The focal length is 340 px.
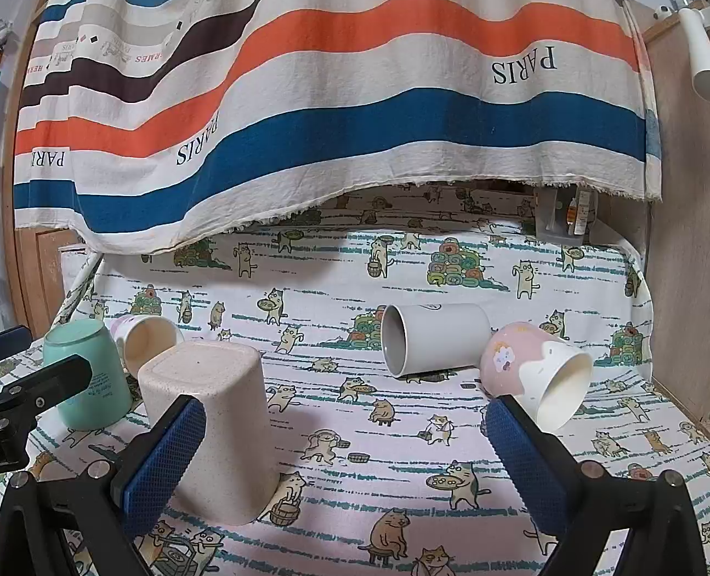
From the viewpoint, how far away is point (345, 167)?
39.2 cm

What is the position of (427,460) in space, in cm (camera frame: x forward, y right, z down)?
(23.2, 5.7, 13.3)

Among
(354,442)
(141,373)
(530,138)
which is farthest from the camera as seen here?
(530,138)

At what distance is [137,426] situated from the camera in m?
0.25

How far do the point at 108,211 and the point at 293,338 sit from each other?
36.8 centimetres

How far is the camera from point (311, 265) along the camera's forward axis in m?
0.46

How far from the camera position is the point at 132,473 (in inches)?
2.33

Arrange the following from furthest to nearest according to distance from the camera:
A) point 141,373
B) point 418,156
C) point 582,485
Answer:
point 418,156 > point 141,373 > point 582,485

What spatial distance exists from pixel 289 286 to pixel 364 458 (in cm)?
28.5

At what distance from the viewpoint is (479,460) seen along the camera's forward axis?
8.91 inches

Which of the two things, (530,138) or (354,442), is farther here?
(530,138)

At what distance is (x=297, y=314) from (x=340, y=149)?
0.23 m

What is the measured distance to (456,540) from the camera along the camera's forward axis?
0.507 ft

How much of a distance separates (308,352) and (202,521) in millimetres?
278

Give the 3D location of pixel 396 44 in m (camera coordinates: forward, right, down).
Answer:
(0.322, 0.050, -0.291)

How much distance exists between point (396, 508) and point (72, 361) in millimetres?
210

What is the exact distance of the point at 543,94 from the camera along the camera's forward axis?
1.029 feet

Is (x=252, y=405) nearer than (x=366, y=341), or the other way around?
(x=252, y=405)

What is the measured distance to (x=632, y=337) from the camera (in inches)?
14.69

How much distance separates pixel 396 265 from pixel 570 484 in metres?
0.39

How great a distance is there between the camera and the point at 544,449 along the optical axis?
0.235ft

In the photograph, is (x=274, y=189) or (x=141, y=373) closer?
(x=141, y=373)

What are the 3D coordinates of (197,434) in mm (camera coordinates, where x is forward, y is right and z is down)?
(97, -53, 49)
